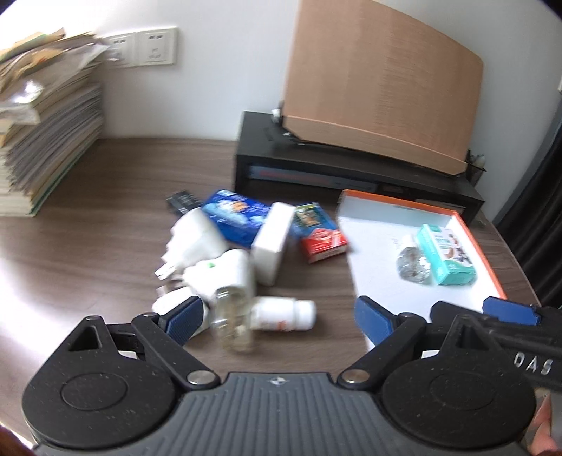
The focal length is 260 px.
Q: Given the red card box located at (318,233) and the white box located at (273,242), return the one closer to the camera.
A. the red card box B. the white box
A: B
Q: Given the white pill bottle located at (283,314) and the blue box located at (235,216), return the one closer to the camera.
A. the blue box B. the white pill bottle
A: B
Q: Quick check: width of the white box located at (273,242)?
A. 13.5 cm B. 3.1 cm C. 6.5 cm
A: B
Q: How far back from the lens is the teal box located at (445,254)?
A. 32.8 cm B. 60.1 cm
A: A
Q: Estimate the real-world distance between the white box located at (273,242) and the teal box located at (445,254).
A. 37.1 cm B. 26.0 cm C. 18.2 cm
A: B
